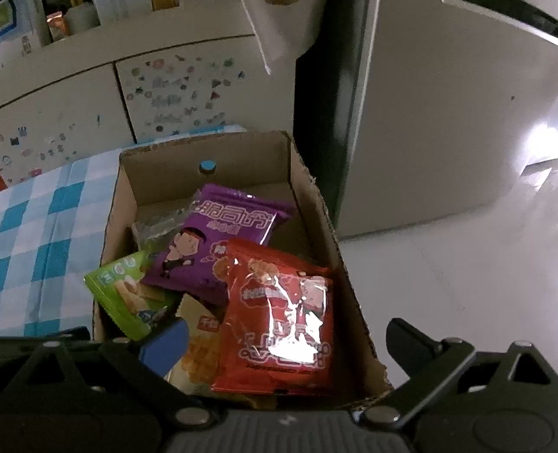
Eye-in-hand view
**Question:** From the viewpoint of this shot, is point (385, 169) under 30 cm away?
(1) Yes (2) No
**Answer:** 2

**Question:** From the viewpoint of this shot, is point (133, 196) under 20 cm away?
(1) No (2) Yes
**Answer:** 1

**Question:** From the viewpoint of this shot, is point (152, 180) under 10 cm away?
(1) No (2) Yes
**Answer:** 1

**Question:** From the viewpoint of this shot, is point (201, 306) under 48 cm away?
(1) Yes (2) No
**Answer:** 1

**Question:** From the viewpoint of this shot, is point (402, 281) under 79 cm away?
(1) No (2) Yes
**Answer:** 2

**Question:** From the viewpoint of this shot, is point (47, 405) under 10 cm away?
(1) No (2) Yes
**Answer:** 2

